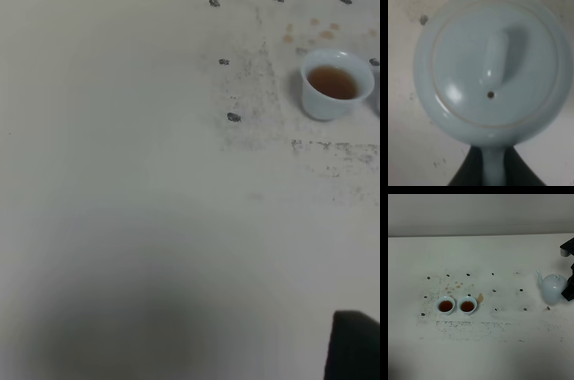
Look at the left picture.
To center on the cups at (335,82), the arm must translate right.
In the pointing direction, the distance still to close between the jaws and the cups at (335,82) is 37.8 centimeters.
